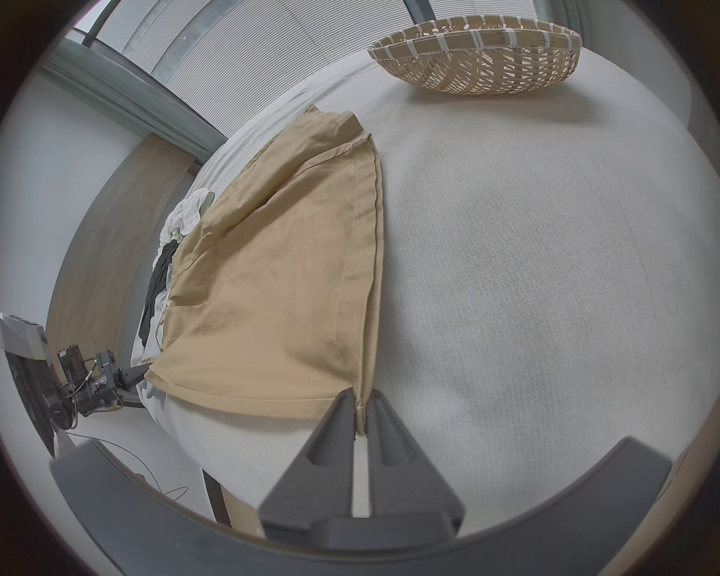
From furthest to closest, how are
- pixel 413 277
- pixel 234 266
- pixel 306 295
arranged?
pixel 234 266
pixel 306 295
pixel 413 277

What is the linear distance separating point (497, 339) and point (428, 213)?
0.091 meters

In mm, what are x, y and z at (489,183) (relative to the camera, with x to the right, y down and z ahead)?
(89, -72, 108)

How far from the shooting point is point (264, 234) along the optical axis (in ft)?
0.643

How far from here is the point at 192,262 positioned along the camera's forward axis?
0.230m

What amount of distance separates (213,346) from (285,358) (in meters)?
0.112

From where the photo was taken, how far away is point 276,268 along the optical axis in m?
0.168

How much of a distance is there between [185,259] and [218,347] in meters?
0.191

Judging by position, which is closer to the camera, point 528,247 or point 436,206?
point 528,247

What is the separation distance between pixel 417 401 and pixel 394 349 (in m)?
0.033

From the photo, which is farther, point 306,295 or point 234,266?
point 234,266

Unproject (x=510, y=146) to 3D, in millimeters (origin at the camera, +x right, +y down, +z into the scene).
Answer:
(115, -109, 104)

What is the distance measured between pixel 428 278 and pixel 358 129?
0.672 feet

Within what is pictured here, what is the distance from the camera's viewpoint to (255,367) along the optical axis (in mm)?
141

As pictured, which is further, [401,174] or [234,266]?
[234,266]

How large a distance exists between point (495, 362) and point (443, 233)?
82 mm

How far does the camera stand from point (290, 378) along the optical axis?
12.3 cm

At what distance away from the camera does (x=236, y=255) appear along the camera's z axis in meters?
0.214

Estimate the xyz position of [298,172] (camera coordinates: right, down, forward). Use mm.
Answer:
(-68, -128, 191)

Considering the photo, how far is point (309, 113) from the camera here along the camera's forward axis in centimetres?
28.0

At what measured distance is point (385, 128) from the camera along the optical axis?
0.178 m

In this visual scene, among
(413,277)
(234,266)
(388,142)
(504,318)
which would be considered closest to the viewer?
(504,318)

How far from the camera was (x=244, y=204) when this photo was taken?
0.700 ft
